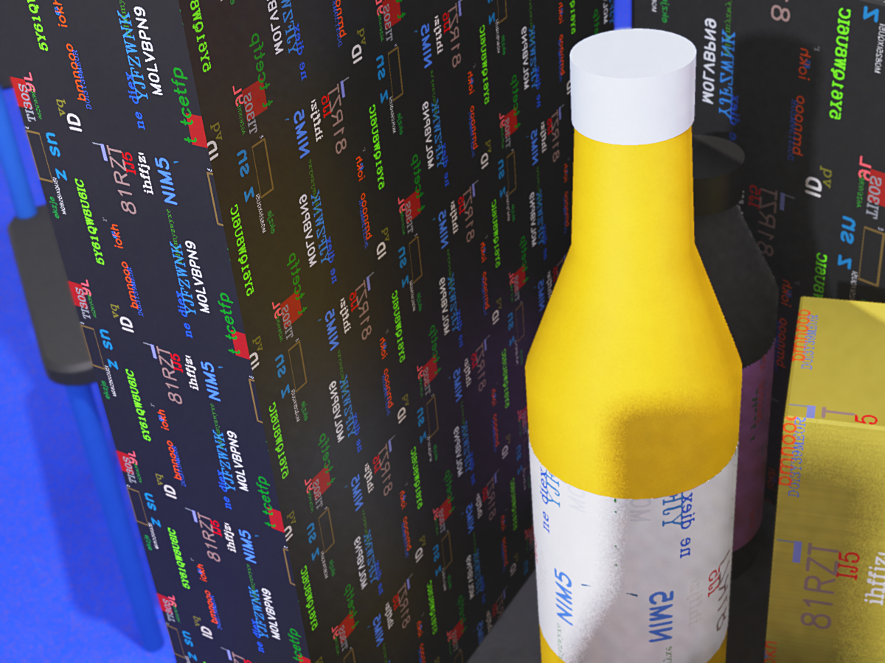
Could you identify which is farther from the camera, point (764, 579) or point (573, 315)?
point (764, 579)

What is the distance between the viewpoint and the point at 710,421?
13.83 inches

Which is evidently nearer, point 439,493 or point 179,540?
point 179,540

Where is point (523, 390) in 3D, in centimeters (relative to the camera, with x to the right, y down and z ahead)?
(2.7, 2.0, 45.1)

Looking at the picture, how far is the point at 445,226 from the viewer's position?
37.8 cm

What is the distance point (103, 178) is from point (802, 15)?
0.224 m

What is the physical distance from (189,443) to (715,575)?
0.518 feet

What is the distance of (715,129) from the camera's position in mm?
455

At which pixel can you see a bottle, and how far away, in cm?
(633, 381), 34.3 cm

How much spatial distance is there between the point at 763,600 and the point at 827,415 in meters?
0.143

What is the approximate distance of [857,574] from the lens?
1.254 ft

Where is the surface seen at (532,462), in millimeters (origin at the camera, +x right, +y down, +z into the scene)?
(26, 38, 382)

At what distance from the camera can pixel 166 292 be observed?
315 mm

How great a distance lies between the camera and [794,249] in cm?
45.2

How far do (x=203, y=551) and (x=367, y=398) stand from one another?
63 mm

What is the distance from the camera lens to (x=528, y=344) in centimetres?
44.6

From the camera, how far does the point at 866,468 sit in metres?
0.360

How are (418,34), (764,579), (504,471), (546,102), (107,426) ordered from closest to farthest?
1. (418,34)
2. (546,102)
3. (504,471)
4. (764,579)
5. (107,426)
